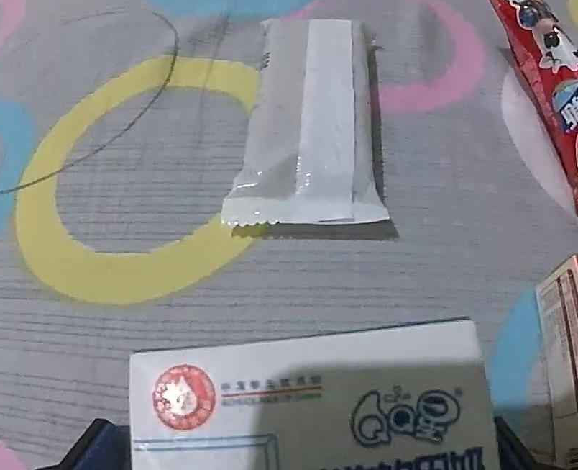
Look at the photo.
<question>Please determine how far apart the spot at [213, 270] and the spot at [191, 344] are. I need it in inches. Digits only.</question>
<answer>0.9</answer>
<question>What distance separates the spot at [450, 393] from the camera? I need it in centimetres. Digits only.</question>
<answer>6.9</answer>
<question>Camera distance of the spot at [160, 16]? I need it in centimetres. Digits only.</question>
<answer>18.8</answer>
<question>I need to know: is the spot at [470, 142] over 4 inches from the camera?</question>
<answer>yes</answer>
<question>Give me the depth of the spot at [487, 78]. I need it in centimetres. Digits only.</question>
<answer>17.3</answer>
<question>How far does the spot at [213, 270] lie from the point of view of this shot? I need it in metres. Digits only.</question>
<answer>0.126</answer>
